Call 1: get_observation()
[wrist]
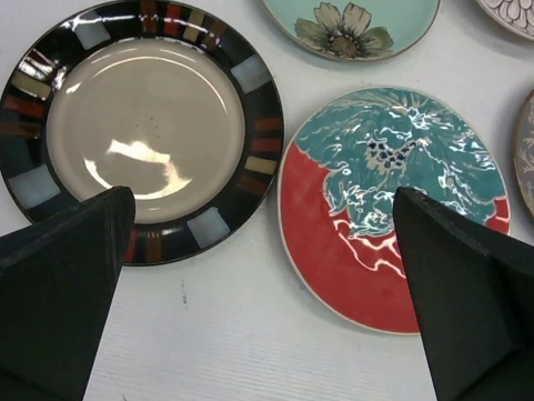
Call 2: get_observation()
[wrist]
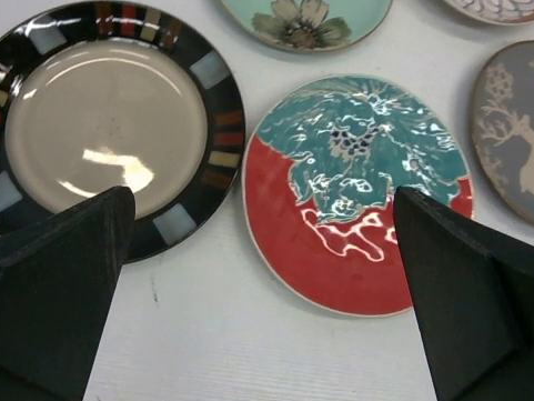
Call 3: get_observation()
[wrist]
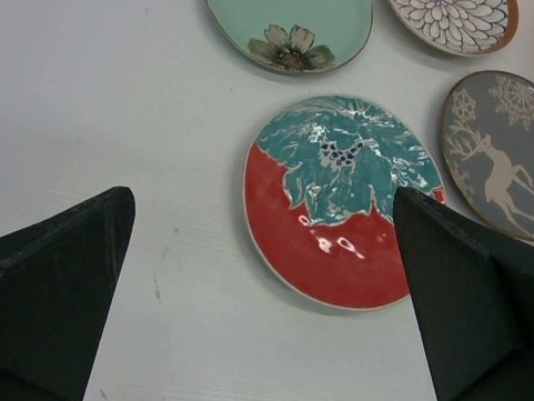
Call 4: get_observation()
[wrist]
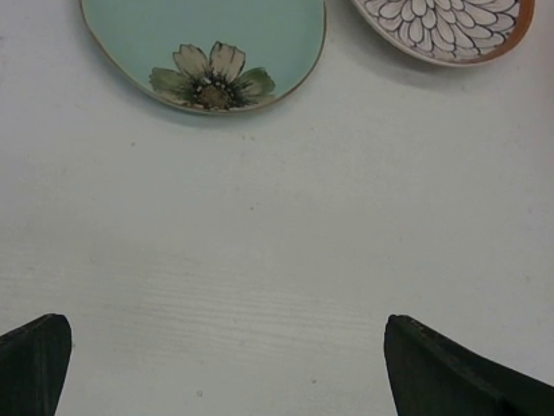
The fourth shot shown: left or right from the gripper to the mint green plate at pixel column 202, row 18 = Left
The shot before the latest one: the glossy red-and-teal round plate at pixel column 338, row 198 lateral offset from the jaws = Right: 63 millimeters
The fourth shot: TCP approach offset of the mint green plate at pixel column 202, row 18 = 337 millimeters
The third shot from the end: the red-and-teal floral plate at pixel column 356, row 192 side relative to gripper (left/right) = Right
